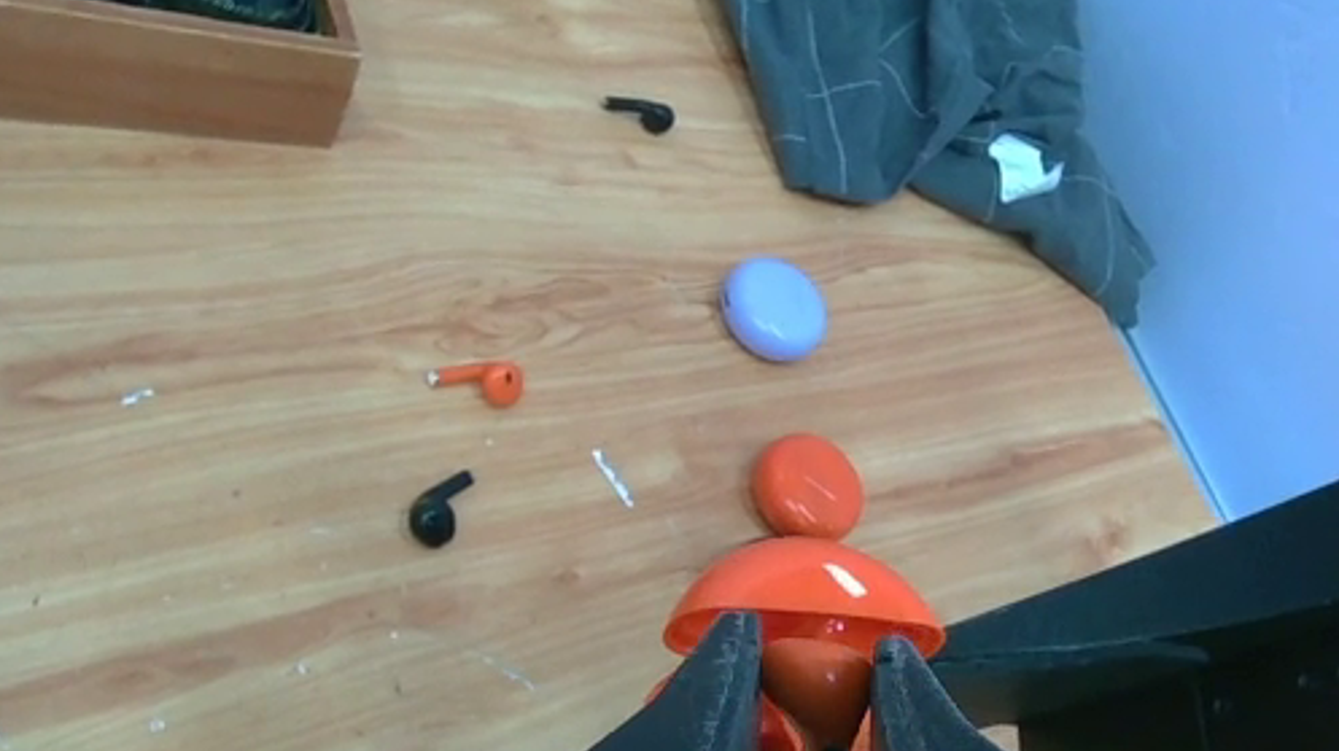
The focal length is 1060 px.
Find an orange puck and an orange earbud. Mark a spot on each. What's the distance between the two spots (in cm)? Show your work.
Orange puck: pixel (809, 491), depth ≈ 43.2 cm
Orange earbud: pixel (502, 383), depth ≈ 38.3 cm
Offset across the image ≈ 11.8 cm
Depth offset = 43.2 − 38.3 = 4.9 cm
Total distance = √(offset across the image² + depth offset²) = √(11.8² + 4.9²) = 12.8 cm
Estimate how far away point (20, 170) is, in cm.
32.7
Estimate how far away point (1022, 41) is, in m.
0.648
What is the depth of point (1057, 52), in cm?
65.4
